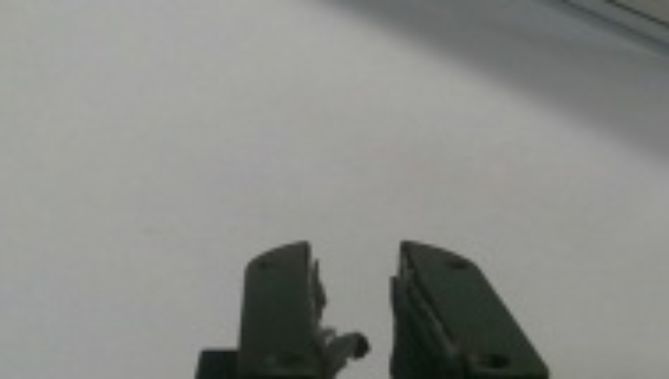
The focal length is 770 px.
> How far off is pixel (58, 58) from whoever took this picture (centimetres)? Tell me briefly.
The distance from the camera to pixel (58, 58) is 23.4 cm.
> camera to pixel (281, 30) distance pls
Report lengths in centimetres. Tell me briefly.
In camera coordinates, pixel (281, 30) has a depth of 23.9 cm.
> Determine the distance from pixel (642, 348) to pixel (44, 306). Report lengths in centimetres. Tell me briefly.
The estimated distance from pixel (44, 306) to pixel (642, 348) is 14.0 cm.
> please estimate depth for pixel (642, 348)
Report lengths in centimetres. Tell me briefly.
Measured from the camera, pixel (642, 348) is 17.3 cm away.
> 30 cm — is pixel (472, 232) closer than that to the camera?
Yes
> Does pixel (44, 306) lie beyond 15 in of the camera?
No
